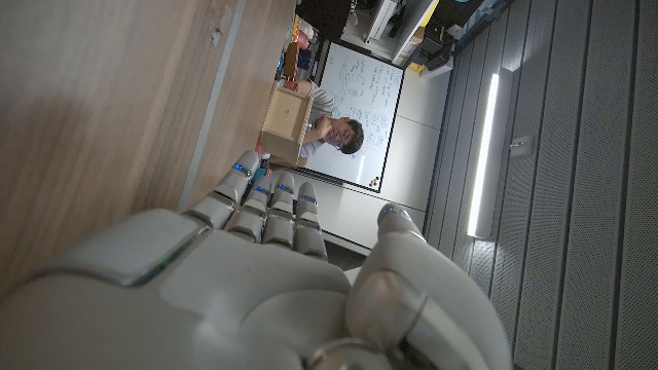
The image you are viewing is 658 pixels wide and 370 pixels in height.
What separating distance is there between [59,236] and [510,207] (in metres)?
1.977

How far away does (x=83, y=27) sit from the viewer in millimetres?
103

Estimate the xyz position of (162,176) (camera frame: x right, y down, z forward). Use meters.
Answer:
(-0.135, -0.011, 0.191)

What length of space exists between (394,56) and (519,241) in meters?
1.752

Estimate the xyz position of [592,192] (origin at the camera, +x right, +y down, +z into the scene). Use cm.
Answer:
(133.7, 1.0, 113.6)

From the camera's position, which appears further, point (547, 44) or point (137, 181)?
point (547, 44)

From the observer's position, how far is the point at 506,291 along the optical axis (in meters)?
1.419

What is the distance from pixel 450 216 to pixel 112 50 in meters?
2.285

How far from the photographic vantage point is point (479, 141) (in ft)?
6.317

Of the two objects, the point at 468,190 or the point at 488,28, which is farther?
the point at 488,28

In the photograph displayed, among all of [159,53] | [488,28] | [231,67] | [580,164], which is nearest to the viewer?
[159,53]

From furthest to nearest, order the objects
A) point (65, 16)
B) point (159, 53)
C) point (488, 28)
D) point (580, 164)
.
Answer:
point (488, 28) → point (580, 164) → point (159, 53) → point (65, 16)

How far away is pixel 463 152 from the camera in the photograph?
2080 millimetres

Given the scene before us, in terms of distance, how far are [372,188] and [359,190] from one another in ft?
0.734

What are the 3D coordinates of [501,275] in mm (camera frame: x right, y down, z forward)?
(1141, 510, 1472)

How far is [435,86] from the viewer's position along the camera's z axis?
2.499 metres

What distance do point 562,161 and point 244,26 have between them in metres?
1.774

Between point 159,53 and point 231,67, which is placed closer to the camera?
point 159,53

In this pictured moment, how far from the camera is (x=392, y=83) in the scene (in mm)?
2147

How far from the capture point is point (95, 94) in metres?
0.116

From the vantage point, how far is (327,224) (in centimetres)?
222.1

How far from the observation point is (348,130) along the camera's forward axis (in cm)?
137.2

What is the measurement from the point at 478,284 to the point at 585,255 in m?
0.623
